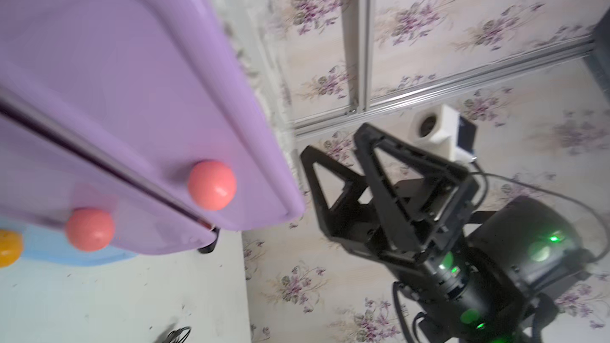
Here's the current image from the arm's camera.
Compare the depth of the pink knob at (211,180) and the purple drawer at (96,34); which is closer to the camera? Answer: the purple drawer
5 centimetres of clearance, enough for the pink knob at (211,180)? Write 1 for yes and 0 for no. Answer: 1
